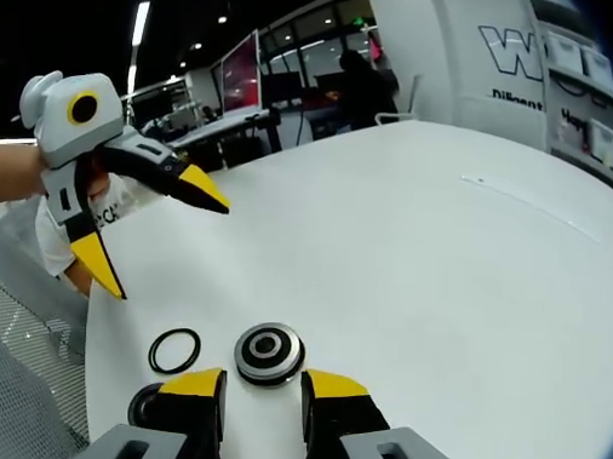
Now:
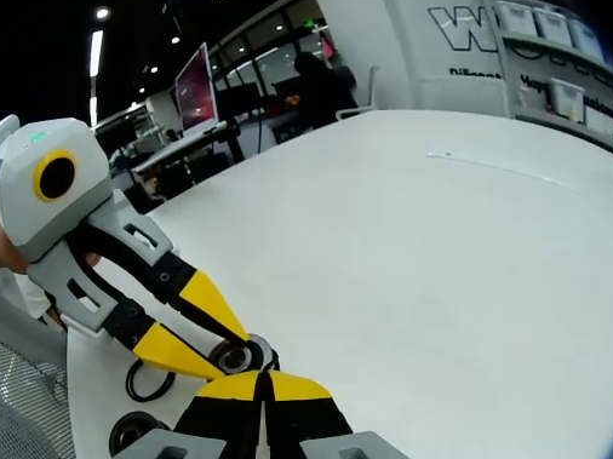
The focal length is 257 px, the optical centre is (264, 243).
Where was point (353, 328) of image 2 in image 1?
[371, 333]
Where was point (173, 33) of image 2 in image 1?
[222, 13]
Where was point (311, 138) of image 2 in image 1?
[349, 139]
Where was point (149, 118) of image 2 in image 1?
[187, 92]
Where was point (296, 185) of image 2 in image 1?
[332, 186]
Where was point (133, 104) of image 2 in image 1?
[173, 77]
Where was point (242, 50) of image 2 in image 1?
[289, 38]
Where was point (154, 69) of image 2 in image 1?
[198, 45]
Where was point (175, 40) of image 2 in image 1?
[221, 19]
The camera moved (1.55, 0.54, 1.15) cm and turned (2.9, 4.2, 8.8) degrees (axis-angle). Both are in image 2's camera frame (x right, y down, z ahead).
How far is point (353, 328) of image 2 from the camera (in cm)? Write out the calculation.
In image 1: (371, 333)
Lens distortion: too large to triangulate
Depth ≈ 14.8 cm
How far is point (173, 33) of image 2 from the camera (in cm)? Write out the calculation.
In image 1: (222, 13)
Lens distortion: too large to triangulate
Depth ≈ 255.8 cm
